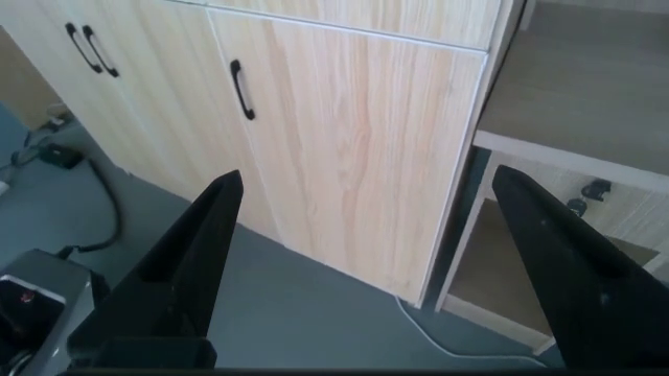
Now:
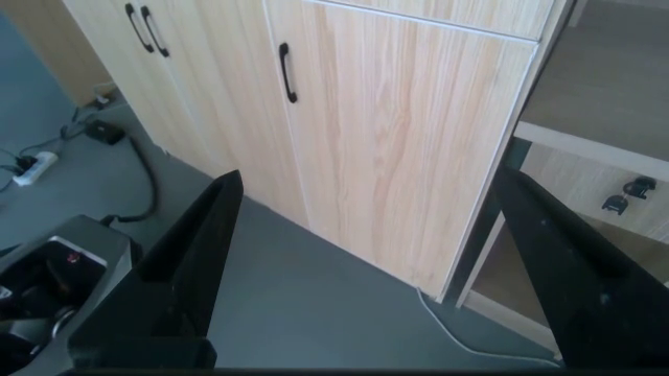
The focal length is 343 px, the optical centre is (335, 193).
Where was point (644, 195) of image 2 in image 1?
[601, 198]
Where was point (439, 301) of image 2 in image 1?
[418, 307]
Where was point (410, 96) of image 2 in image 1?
[367, 109]
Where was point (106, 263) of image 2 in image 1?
[64, 300]
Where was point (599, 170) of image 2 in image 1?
[558, 175]
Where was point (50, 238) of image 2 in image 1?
[1, 277]
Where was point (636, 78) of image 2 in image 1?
[586, 80]
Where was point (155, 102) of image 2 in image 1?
[109, 124]
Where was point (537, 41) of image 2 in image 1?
[486, 51]
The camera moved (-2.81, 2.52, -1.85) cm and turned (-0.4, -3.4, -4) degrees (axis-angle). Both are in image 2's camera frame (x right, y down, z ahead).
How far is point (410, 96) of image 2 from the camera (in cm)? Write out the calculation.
In image 1: (367, 109)
Lens distortion: small
Corrected for the turn = (367, 109) rotated by (0.4, 3.4, 4) degrees = (394, 109)
Disparity in x = 394 - 410 = -16 px
Pixels from centre = 394 - 335 = 59 px
Depth = (focal length × move right - pixels from centre × move ahead) / disparity = (343 × (-2.81) - 59 × (-1.85)) / (-16) = (-963.83 - (-109.15)) / (-16) = -854.68 / (-16) = 53.4 cm
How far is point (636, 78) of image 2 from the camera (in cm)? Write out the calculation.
In image 1: (586, 80)
Lens distortion: small
Corrected for the turn = (586, 80) rotated by (0.4, 3.4, 4) degrees = (627, 91)
Disparity in y = 91 - 78 = 13 px
Pixels from centre = 91 - 193 = -102 px
Depth = (focal length × move down - pixels from centre × move ahead) / disparity = (343 × 2.52 - (-102) × (-1.85)) / 13 = (864.36 - 188.7) / 13 = 675.66 / 13 = 52.0 cm
